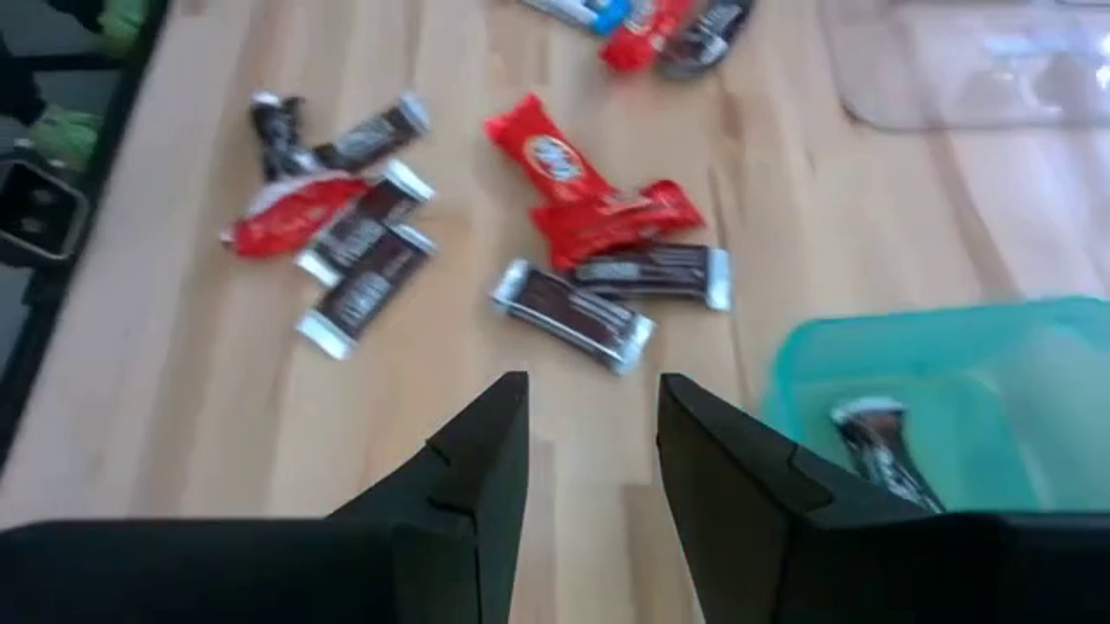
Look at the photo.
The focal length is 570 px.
**Question:** Which half of the photo, right or left, would you crop off to get rid of the teal bin at (996, 370)? Return JSON.
**Answer:** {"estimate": "right"}

**Question:** Suppose the picture is shown in a mirror. Does the teal bin at (996, 370) then appear on the left? Return JSON.
**Answer:** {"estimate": "yes"}

